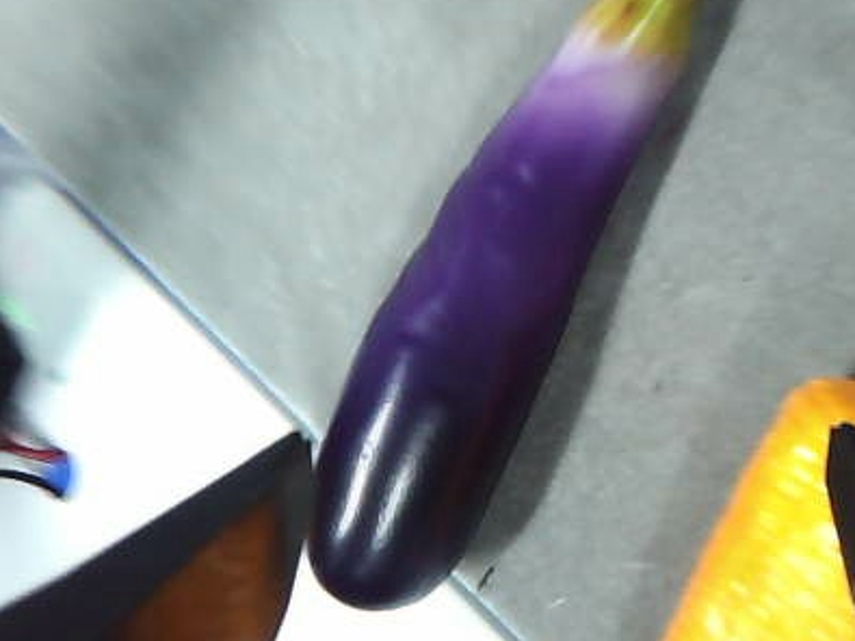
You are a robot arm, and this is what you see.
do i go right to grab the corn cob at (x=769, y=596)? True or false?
true
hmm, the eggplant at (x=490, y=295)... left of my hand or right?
left
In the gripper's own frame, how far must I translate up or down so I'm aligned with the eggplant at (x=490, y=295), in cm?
3.5 cm down
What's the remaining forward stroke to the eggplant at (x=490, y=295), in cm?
roughly 12.3 cm
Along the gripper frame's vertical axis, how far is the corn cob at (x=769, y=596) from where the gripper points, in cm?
6.7 cm down
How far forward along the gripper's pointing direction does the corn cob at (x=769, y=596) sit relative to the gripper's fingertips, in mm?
roughly 50 mm
